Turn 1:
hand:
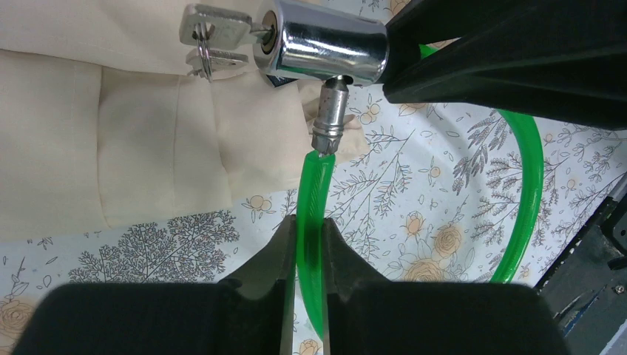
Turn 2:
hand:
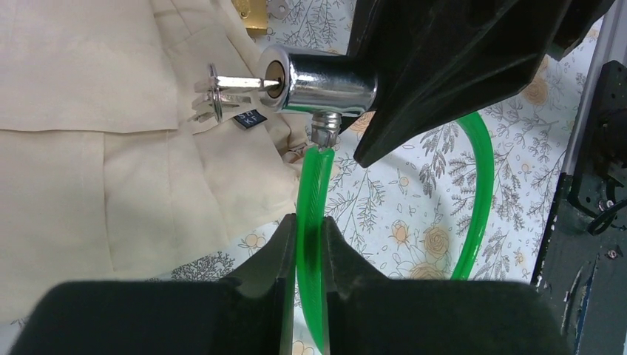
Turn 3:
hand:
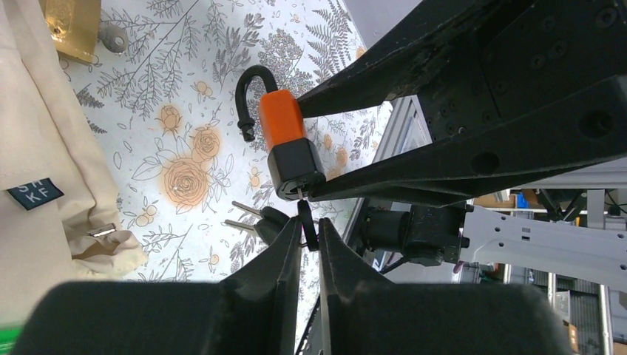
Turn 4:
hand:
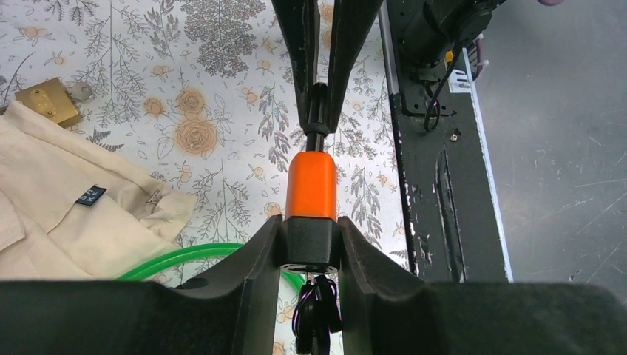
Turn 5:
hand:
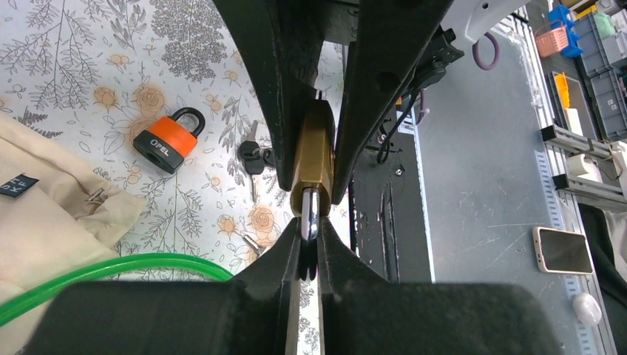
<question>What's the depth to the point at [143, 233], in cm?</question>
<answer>Approx. 29.4 cm</answer>
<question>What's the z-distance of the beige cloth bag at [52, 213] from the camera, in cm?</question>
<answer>Approx. 23.2 cm</answer>
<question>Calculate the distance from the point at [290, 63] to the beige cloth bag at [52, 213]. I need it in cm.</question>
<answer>Approx. 22.9 cm</answer>
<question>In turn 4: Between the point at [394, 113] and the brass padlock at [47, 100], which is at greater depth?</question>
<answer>The point at [394, 113]</answer>
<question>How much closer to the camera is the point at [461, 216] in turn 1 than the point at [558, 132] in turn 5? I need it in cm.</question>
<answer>39.8 cm</answer>
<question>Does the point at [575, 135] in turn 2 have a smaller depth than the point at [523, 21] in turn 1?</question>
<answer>No</answer>
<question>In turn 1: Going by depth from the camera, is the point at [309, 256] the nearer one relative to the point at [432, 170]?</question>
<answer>Yes</answer>
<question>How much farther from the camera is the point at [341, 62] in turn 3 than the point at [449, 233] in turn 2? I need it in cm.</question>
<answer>16.6 cm</answer>
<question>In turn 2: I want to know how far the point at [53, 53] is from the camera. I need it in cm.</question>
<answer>Approx. 19.3 cm</answer>
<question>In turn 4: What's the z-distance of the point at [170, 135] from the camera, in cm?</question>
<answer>Approx. 33.9 cm</answer>
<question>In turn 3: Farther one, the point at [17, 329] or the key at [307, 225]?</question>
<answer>The point at [17, 329]</answer>
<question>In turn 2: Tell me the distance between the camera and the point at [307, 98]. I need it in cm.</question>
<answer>Approx. 10.6 cm</answer>
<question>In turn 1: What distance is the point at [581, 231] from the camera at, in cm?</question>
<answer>Approx. 31.7 cm</answer>
